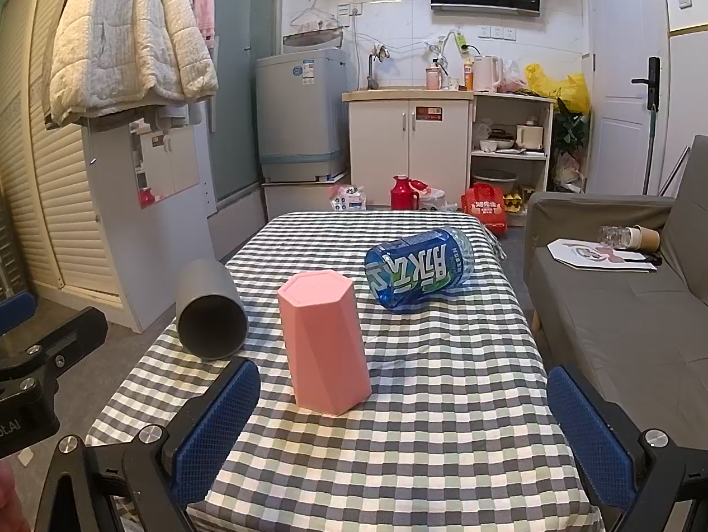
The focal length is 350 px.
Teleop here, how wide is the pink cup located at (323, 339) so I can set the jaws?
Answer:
2.2 in
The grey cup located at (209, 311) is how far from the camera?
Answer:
13.2 in
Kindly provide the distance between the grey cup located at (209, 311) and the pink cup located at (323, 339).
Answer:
7.8 in
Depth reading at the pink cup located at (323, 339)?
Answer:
8.7 in
